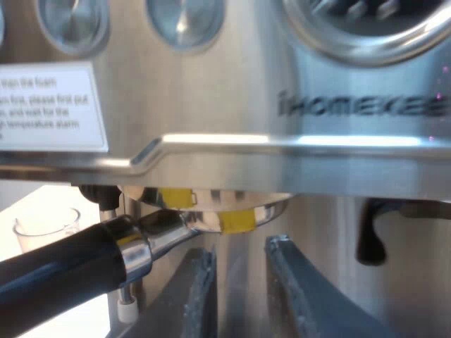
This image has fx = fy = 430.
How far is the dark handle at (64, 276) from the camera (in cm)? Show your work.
Physical span ≈ 2.4 cm
Endpoints: (52, 244), (76, 304)
Apparent span = √((76 − 52)² + (304 − 244)²) = 65 px
Depth = focal length × physical span / apparent span = 430 × 2.4 / 65 = 15.9 cm
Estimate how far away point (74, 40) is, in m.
0.116
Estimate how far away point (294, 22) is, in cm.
10.2
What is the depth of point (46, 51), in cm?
11.9
